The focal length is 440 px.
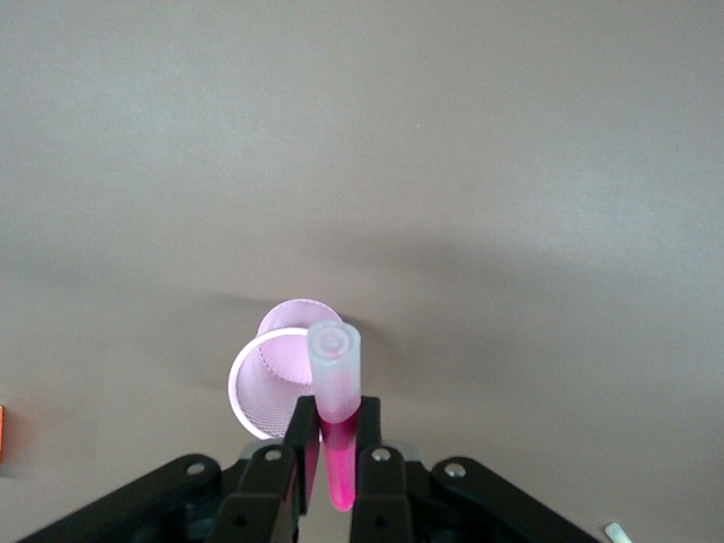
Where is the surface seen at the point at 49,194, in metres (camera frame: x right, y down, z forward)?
(-0.263, -0.069, 0.361)

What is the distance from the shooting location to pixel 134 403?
401 mm

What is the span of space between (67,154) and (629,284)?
0.508m

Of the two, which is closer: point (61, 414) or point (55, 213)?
point (55, 213)

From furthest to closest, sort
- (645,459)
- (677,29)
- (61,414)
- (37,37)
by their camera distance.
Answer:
(645,459)
(61,414)
(677,29)
(37,37)

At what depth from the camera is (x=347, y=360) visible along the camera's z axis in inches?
4.98

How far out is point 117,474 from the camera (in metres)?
0.414

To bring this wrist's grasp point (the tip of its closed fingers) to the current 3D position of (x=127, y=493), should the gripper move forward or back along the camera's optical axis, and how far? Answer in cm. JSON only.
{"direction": "back", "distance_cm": 6.3}

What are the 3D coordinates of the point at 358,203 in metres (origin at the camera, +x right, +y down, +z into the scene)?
(-0.006, -0.063, 0.379)

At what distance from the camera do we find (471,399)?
1.386 feet

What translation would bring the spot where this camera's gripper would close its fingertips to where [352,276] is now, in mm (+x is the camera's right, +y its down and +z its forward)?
(-1, -62, 227)

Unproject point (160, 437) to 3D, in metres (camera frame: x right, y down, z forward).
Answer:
(-0.193, 0.151, 0.409)

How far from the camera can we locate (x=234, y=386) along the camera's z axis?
303mm

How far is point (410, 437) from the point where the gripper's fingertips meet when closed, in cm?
28.3

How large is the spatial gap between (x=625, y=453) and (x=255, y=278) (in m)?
0.409

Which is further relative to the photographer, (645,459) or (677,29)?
(645,459)

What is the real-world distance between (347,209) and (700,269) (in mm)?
338

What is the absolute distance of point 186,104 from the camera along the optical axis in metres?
0.355

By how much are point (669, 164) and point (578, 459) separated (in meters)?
0.298

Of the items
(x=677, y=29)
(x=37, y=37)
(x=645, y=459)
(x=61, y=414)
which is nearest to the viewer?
(x=37, y=37)

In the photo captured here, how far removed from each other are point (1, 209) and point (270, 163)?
0.226 metres

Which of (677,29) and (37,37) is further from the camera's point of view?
(677,29)

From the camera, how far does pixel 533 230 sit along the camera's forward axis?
1.291 feet

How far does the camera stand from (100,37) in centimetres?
34.1

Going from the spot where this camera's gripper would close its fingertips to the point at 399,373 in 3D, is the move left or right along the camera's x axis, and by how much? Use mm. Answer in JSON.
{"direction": "right", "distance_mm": 43}

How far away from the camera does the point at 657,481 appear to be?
45.5 centimetres

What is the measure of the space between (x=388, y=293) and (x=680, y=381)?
309mm
